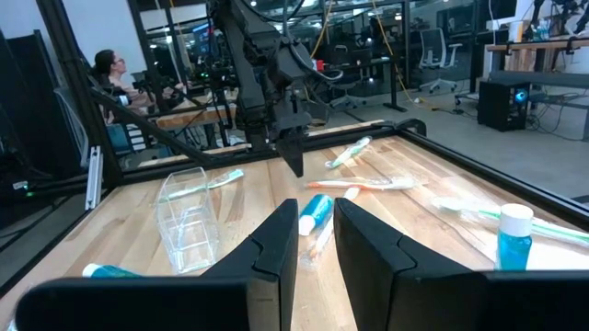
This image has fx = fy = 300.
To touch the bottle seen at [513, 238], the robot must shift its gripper seventeen centimetres right, nine centimetres down and eleven centimetres forward.
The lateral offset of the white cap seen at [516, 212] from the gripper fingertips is eighteen centimetres right.
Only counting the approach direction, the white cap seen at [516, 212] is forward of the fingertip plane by twelve centimetres.
